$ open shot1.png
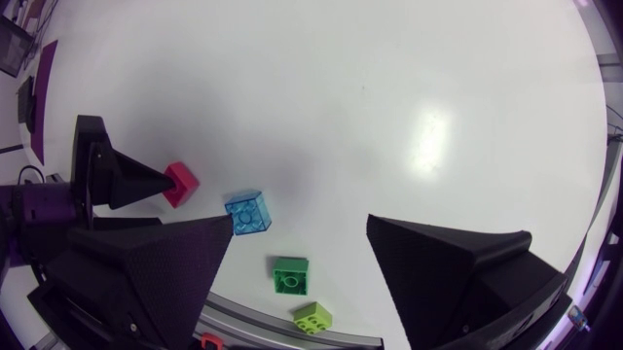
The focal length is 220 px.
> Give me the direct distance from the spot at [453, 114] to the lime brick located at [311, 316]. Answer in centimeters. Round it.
25
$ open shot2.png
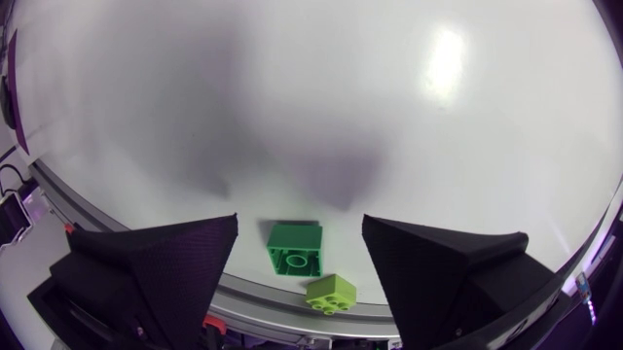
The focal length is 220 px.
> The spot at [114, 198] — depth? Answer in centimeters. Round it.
17
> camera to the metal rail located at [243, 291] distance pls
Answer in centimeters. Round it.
18
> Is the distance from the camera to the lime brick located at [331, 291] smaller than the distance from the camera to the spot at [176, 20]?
no
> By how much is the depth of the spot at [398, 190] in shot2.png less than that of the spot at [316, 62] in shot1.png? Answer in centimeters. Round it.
5
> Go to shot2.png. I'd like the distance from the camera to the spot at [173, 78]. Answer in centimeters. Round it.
10
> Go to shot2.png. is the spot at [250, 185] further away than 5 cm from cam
yes
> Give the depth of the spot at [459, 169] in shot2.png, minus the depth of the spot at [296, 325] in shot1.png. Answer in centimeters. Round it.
-11
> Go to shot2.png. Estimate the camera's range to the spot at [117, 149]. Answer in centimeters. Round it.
13
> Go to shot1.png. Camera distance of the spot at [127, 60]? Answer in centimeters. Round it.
19
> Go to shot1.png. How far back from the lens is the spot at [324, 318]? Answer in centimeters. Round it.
20
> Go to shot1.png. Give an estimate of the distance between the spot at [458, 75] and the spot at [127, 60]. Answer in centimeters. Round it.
38
